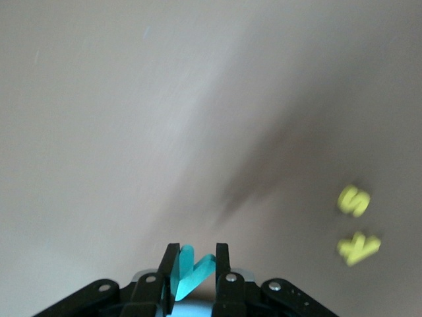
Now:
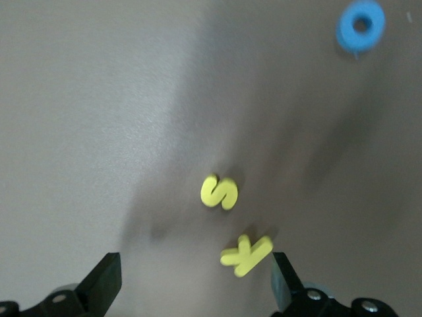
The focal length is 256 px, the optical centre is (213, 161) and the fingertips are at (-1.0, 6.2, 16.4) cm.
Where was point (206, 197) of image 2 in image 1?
[344, 205]
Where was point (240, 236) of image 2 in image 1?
[357, 232]
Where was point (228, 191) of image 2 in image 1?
[362, 203]
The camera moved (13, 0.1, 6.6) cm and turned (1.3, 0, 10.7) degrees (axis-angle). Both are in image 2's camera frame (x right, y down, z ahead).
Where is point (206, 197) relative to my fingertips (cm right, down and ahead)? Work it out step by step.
In image 1: (344, 205)
Lens distortion: small
With the camera's turn undone = (344, 205) rotated by (-1.3, 0, -10.7) degrees = (351, 186)
Shift in x = 351 - 206 = 145 px
Pixels from centre = 351 - 213 = 138 px
Depth = (focal length * move right - pixels from centre * move ahead) / shift = (256 * 13 - 138 * 6.6) / 145 = (3328 - 910.8) / 145 = 2417.2 / 145 = 16.7 cm
Right of the camera = (x - centre x) * depth / focal length = (206 - 213) * 16.7 / 256 = -0.5 cm
Down from the camera = (y - centre y) * depth / focal length = (197 - 161) * 16.7 / 256 = 2.3 cm
Offset = (right, down, depth) - fingertips = (-0.5, 2.3, 16.7) - (-1.0, 6.2, 16.4) = (0.5, -3.9, 0.3) cm
Between the fingers? no
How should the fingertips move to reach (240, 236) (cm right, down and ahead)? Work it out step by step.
In image 1: (357, 232)
Lens distortion: small
With the camera's turn undone = (357, 232) rotated by (-1.3, 0, -10.7) degrees = (369, 210)
Shift in x = 369 - 240 = 129 px
Pixels from centre = 369 - 213 = 156 px
Depth = (focal length * move right - pixels from centre * move ahead) / shift = (256 * 13 - 156 * 6.6) / 129 = (3328 - 1029.6) / 129 = 2298.4 / 129 = 17.8 cm
Right of the camera = (x - centre x) * depth / focal length = (240 - 213) * 17.8 / 256 = 1.9 cm
Down from the camera = (y - centre y) * depth / focal length = (236 - 161) * 17.8 / 256 = 5.2 cm
Offset = (right, down, depth) - fingertips = (1.9, 5.2, 17.8) - (-1.0, 6.2, 16.4) = (2.9, -1.0, 1.4) cm
Between the fingers? maybe
